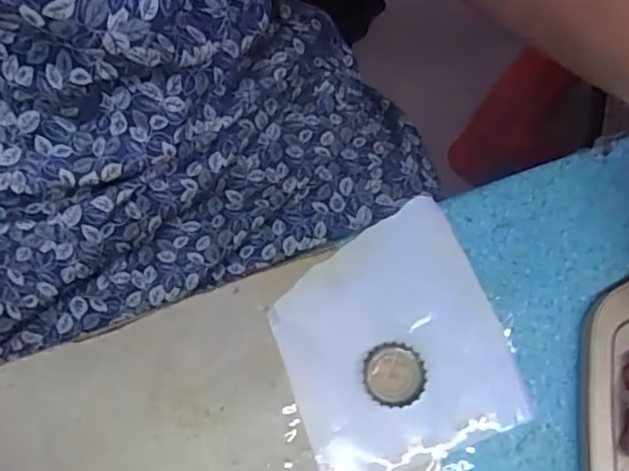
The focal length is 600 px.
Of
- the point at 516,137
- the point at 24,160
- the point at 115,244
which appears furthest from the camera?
the point at 516,137

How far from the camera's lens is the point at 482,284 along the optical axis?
0.955 feet

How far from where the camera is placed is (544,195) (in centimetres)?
30.9

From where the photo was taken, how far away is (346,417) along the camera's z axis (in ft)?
0.88

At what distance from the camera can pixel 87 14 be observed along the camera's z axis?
0.843 ft

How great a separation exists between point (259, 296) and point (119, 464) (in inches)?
3.74

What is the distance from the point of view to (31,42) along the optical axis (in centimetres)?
34.3

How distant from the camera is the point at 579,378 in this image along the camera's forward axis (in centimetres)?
27.6

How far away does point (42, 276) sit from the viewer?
42.0 centimetres

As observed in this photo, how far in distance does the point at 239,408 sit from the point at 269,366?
0.074 ft

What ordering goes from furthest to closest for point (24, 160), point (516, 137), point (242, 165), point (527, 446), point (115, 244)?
point (516, 137), point (242, 165), point (115, 244), point (24, 160), point (527, 446)

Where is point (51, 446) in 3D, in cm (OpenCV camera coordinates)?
(-11.5, 9.2, 26.4)

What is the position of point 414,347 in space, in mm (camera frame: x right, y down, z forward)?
(45, 51, 275)

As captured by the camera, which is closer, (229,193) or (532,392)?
(532,392)

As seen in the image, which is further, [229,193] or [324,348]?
[229,193]

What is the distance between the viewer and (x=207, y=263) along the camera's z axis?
45.8cm

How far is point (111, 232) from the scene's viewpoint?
0.42 metres

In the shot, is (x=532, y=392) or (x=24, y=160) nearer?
(x=532, y=392)

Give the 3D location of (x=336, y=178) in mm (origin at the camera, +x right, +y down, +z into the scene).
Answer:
(17, -46, 486)

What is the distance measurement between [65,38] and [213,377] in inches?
6.46

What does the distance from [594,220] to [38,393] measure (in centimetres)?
28.0

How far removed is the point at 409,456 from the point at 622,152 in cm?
19.4

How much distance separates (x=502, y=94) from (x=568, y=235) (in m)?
0.72
